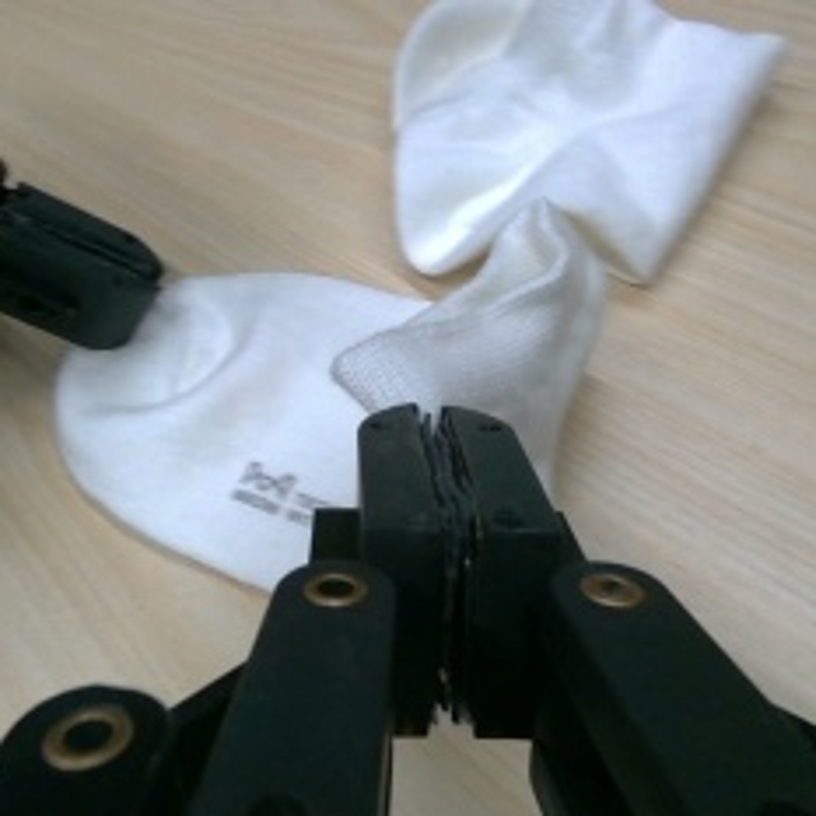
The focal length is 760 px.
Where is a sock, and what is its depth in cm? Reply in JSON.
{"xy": [579, 99], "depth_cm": 19.7}
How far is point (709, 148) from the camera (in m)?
0.181
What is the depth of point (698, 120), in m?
0.184
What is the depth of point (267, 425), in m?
0.179
